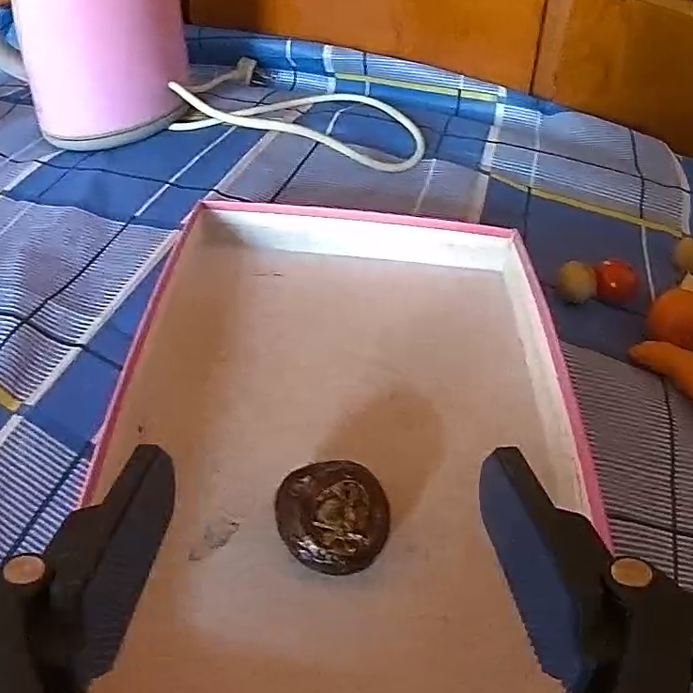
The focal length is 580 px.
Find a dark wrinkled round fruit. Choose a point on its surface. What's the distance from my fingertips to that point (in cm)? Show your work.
Where the fingertips would meet: at (323, 451), depth ≈ 13.1 cm
Dark wrinkled round fruit: at (332, 516), depth ≈ 19.2 cm
Ahead = object depth − fingertip depth = 19.2 − 13.1 = 6.1 cm
Right of the fingertips ≈ 0.3 cm
Down from the fingertips ≈ 4.1 cm
Straight-line distance = √(ahead² + right² + down²) = √(6.1² + 0.3² + 4.1²) = 7.4 cm
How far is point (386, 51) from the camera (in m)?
0.534
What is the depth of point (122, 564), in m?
0.079
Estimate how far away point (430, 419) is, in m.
0.254
